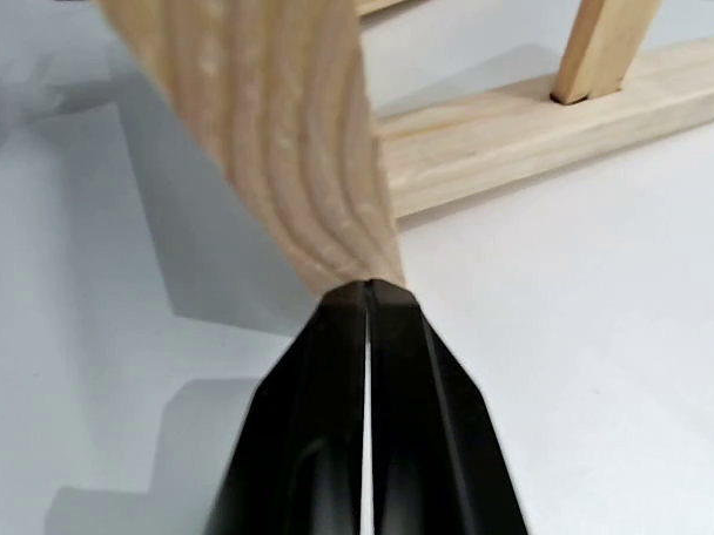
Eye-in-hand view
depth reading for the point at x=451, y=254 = 148 millimetres
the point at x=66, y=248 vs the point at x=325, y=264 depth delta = 66 millimetres
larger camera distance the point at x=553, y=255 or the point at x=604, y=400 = the point at x=553, y=255
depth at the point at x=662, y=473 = 102 millimetres
